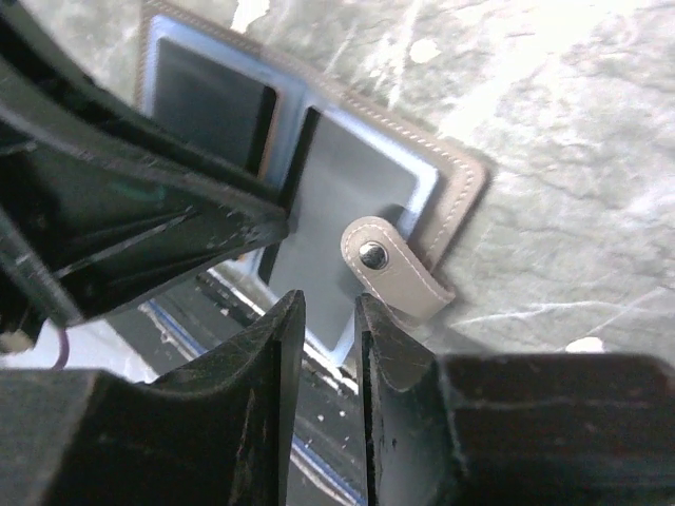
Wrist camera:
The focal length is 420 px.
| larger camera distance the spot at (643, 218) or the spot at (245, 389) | spot at (643, 218) |
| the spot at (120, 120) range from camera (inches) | 5.6 |
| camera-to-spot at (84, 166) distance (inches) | 4.8 |
